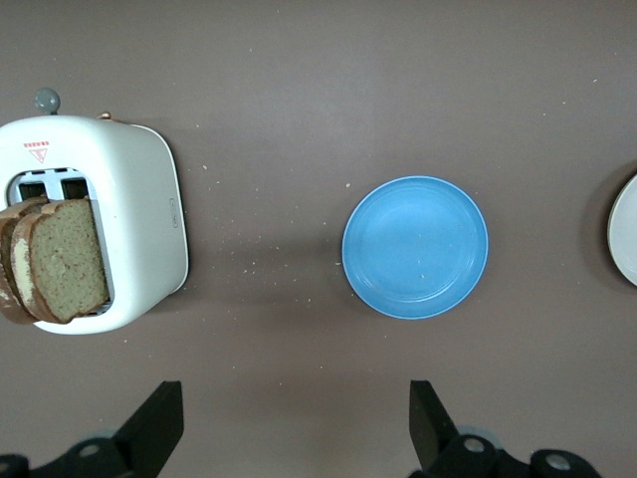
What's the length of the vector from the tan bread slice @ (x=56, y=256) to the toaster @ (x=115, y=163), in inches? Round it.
4 in
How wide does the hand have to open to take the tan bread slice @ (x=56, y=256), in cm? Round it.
8 cm
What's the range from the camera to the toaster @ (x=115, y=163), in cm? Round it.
38 cm
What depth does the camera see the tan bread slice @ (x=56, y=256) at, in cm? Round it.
34 cm
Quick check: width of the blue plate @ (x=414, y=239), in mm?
197 mm
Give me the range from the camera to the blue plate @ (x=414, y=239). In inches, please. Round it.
21 in
